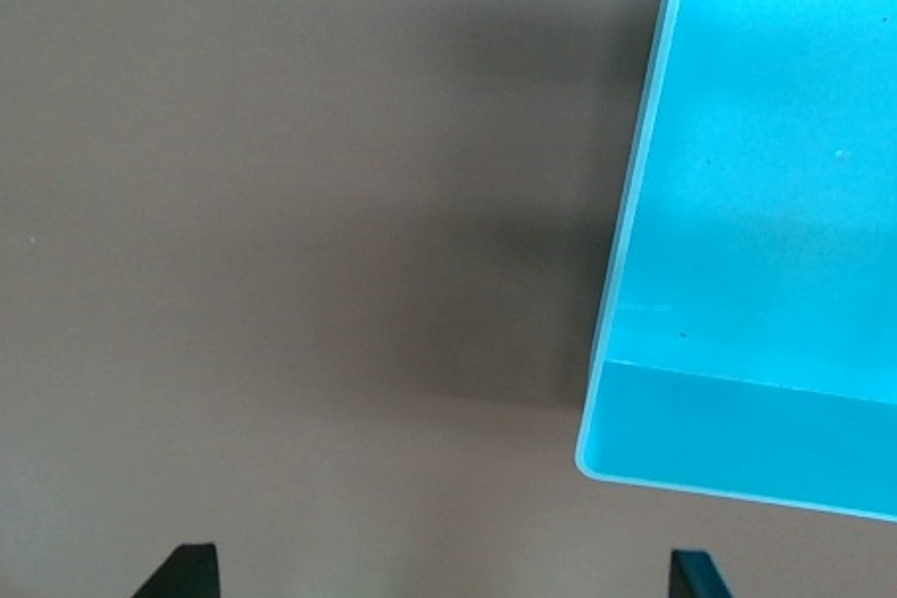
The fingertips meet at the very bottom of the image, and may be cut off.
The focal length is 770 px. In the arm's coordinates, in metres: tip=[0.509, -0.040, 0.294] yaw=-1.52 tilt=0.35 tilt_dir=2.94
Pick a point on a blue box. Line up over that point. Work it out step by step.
Blue box: pixel (864, 315)
Where the gripper would land: (524, 167)
Offset right in the picture ≈ 0.204 m
Offset up in the picture ≈ -0.088 m
Picture right, in the arm's axes = (cos(yaw), sin(yaw)) = (cos(-1.52), sin(-1.52)) = (0.051, -0.999)
Picture up, in the arm's axes = (-sin(yaw), cos(yaw)) = (0.999, 0.051)
Move = offset right * picture right + offset up * picture up = 0.204 * (0.051, -0.999) + (-0.088) * (0.999, 0.051) = (-0.078, -0.208) m
New position = tip + move = (0.509, -0.040) + (-0.078, -0.208) = (0.431, -0.248) m
Distance to move = sqrt((-0.078)^2 + (-0.208)^2) = 0.222 m
Lined up before moving (within 0.02 m)? 0.222 >= 0.02, so no
